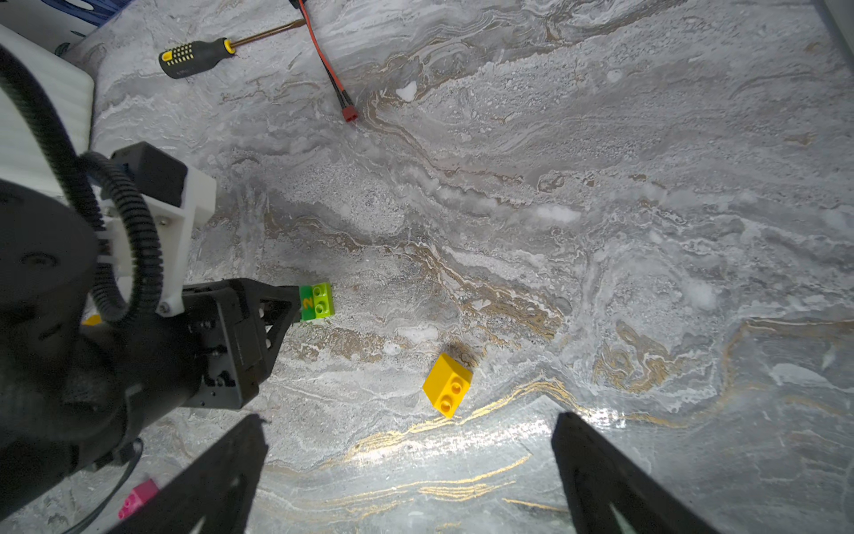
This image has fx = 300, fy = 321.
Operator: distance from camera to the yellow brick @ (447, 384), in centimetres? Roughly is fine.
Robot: Roughly 24 cm.
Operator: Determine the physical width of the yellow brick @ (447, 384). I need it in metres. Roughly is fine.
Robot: Roughly 0.04 m.
